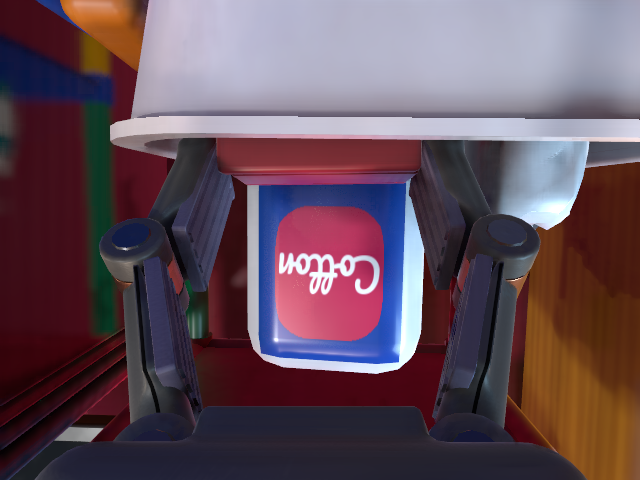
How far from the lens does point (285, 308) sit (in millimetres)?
175

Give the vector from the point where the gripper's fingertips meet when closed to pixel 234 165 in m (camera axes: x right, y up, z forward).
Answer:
(-0.025, 0.005, -0.007)

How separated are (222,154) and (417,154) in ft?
0.18

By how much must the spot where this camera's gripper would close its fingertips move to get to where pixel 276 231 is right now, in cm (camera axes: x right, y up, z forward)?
(-1.7, -1.3, 3.7)

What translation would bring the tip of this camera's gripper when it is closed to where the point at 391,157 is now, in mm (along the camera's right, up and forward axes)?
(20, 7, -9)

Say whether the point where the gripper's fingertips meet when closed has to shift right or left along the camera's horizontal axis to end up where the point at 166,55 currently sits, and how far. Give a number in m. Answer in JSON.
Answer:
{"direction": "left", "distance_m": 0.039}

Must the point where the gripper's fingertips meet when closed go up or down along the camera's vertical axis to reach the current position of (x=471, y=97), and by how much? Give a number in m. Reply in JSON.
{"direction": "up", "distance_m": 0.018}

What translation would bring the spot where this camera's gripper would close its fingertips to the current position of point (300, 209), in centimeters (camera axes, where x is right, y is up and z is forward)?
(-0.8, -0.5, 3.4)

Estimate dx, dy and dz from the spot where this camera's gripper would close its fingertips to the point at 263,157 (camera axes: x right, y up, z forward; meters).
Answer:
(-0.016, 0.007, -0.008)

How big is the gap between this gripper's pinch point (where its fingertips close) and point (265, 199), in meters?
0.04

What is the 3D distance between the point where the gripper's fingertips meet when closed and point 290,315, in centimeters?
6.2

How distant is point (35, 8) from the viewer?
33.6 cm

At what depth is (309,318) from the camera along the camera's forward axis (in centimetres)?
17.4

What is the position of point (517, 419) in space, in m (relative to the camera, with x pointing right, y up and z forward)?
(0.163, -0.148, 0.366)

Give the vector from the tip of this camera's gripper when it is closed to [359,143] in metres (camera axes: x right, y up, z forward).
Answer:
(0.011, 0.011, -0.008)

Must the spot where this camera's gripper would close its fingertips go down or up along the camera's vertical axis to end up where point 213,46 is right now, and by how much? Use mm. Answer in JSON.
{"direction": "up", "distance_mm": 31}

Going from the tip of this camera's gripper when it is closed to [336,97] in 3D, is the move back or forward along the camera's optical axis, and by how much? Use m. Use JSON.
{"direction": "back", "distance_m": 0.027}

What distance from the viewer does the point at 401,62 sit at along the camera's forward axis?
0.354ft
